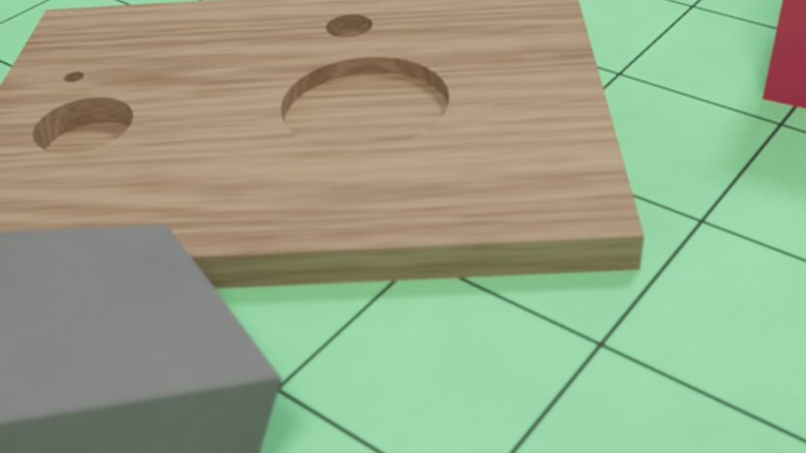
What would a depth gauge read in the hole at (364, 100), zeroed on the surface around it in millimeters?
About 6 mm
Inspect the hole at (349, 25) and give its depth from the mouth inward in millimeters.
About 7 mm
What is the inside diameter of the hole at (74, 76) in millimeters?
About 6 mm
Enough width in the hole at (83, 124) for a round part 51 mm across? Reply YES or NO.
NO
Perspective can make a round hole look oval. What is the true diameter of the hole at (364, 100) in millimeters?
About 51 mm
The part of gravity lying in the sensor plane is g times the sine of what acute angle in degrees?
About 50°
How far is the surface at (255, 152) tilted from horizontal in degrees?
About 0°
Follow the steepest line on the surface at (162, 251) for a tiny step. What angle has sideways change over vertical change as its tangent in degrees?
About 65°
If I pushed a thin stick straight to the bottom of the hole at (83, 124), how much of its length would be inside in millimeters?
About 9 mm
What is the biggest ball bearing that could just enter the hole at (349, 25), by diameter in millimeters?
About 16 mm
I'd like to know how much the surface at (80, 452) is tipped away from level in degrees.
About 90°
